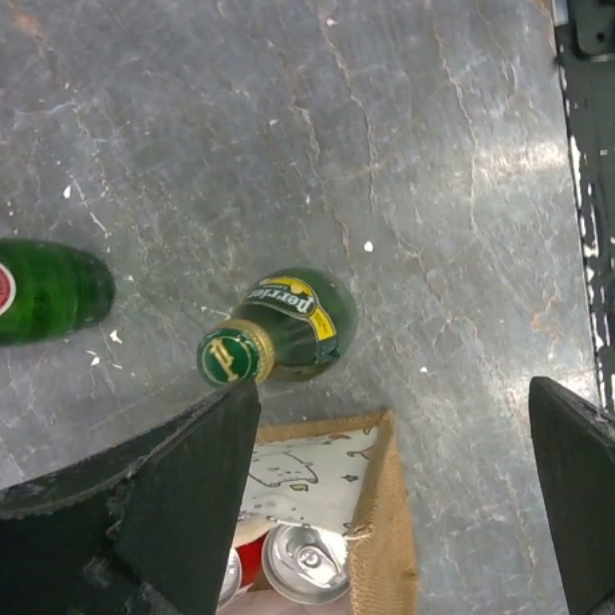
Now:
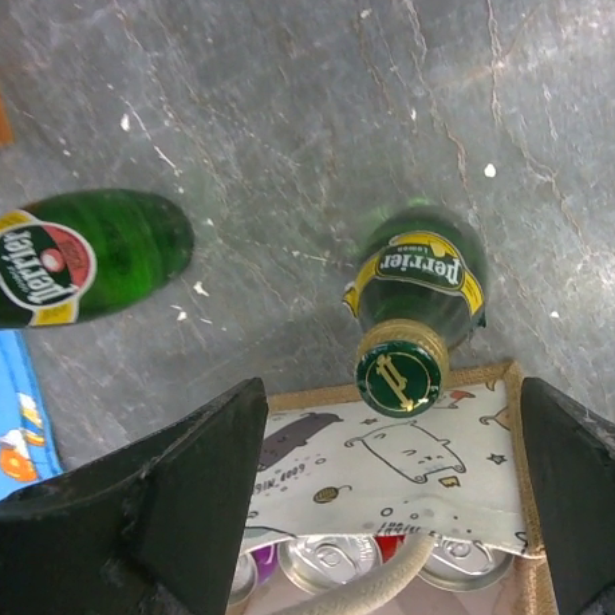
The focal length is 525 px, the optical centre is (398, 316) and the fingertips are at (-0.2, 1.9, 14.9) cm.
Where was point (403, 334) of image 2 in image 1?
[236, 326]
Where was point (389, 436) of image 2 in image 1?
[261, 460]
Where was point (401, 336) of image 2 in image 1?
[233, 326]
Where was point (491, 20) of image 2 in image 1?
[369, 133]
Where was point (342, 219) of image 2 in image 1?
[245, 280]
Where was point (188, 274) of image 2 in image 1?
[106, 322]
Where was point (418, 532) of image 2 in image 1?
[257, 516]
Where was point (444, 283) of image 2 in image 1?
[293, 310]
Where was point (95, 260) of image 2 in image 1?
[15, 290]
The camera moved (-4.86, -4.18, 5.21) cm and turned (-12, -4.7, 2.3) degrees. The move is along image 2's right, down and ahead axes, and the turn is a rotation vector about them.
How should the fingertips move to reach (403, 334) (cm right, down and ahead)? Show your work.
Match in image 1: (236, 326)
Lens distortion: small
Without the rotation = (236, 326) rotated by (12, 4.7, -2.3) degrees = (278, 221)
Shift in x = 278 − 403 = -125 px
Pixels from centre = 278 − 398 = -120 px
Depth = (focal length × move right − pixels from centre × move ahead) / shift = (525 × (-4.86) − (-120) × 5.21) / (-125) = (-2551.5 − (-625.2)) / (-125) = -1926.3 / (-125) = 15.4 cm
Right of the camera = (x − centre x) × depth / focal length = (403 − 398) × 15.4 / 525 = 0.1 cm
Down from the camera = (y − centre y) × depth / focal length = (334 − 316) × 15.4 / 525 = 0.5 cm
Offset = (right, down, depth) − fingertips = (0.1, 0.5, 15.4) − (-0.2, 1.9, 14.9) = (0.3, -1.4, 0.5) cm
Between the fingers? maybe
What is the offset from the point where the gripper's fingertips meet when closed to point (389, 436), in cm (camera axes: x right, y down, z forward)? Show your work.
Match in image 1: (261, 460)
Lens distortion: small
Without the rotation = (261, 460) rotated by (12, 4.7, -2.3) degrees = (314, 349)
Shift in y = 349 − 436 = -87 px
Pixels from centre = 349 − 316 = 33 px
Depth = (focal length × move down − pixels from centre × move ahead) / shift = (525 × (-4.18) − 33 × 5.21) / (-87) = (-2194.5 − 171.93) / (-87) = -2366.43 / (-87) = 27.2 cm
Right of the camera = (x − centre x) × depth / focal length = (389 − 398) × 27.2 / 525 = -0.5 cm
Down from the camera = (y − centre y) × depth / focal length = (436 − 316) × 27.2 / 525 = 6.2 cm
Offset = (right, down, depth) − fingertips = (-0.5, 6.2, 27.2) − (-0.2, 1.9, 14.9) = (-0.3, 4.3, 12.3) cm
Between the fingers? no
